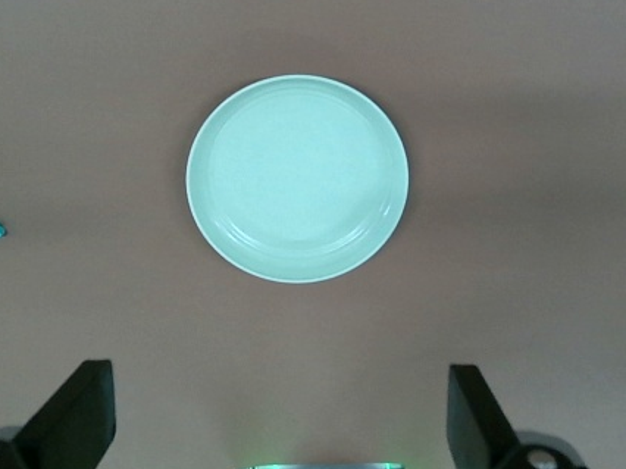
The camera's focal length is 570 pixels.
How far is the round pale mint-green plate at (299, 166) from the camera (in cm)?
51.0
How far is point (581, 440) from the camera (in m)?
0.659
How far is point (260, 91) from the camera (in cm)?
49.1
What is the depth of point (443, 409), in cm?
63.5
